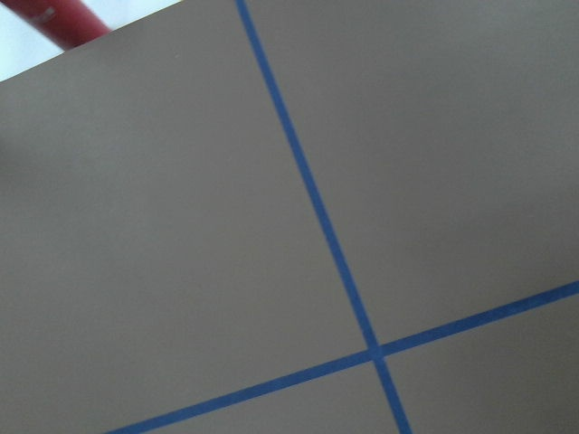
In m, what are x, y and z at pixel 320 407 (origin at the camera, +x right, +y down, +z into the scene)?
(0.026, 0.162, 0.362)

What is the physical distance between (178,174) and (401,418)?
29.8 centimetres

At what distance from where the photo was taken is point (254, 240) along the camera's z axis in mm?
390

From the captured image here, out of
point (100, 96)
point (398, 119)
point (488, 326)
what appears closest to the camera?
point (488, 326)

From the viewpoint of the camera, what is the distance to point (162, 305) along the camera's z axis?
0.40m

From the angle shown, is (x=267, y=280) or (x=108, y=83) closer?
(x=267, y=280)

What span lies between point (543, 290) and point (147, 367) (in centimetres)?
35.3

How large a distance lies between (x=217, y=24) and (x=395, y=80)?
7.41 inches

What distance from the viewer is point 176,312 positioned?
15.46 inches

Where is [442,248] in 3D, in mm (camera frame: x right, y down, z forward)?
(132, 25, 364)

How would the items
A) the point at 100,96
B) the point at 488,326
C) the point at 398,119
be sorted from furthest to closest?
the point at 100,96
the point at 398,119
the point at 488,326

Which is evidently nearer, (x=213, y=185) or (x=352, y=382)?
(x=352, y=382)

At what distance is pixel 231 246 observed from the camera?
39.3 centimetres

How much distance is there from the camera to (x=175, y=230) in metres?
0.40

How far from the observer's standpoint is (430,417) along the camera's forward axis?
1.141ft

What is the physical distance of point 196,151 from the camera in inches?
16.19

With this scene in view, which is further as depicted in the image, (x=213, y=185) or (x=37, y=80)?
(x=37, y=80)

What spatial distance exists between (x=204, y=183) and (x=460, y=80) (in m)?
0.26

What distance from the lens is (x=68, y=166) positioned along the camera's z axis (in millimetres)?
431

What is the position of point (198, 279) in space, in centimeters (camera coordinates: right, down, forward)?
(-8.5, 5.6, 39.4)

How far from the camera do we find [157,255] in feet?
1.32

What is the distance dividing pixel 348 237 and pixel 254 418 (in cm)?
18.0

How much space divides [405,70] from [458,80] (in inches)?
1.88
